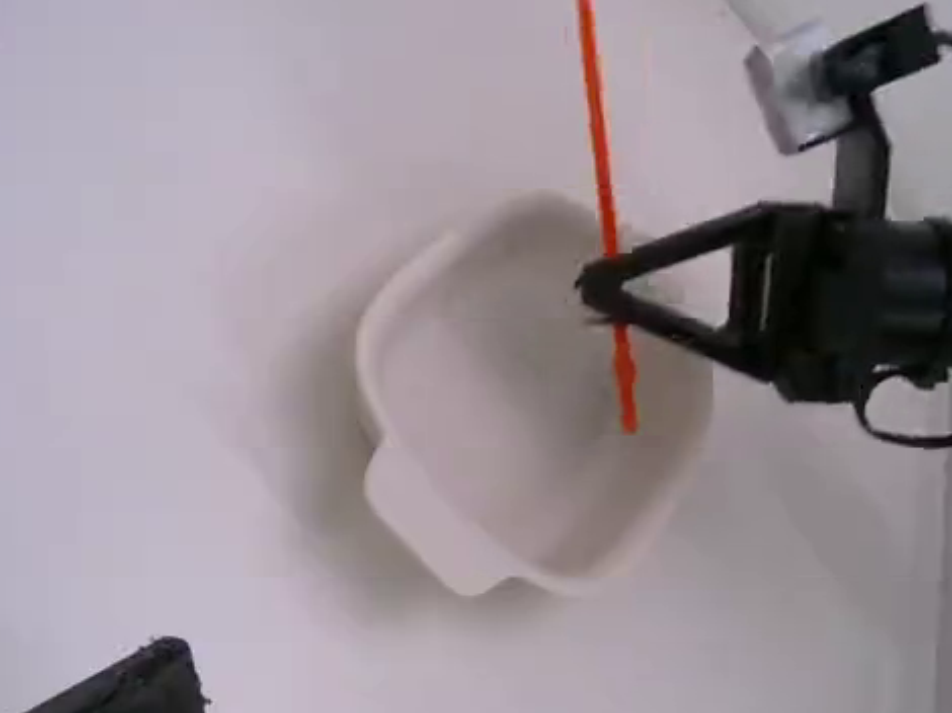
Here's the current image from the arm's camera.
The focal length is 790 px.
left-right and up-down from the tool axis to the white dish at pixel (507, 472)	3.4 centimetres to the left / 11.0 centimetres down
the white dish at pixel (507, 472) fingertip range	24.9 centimetres
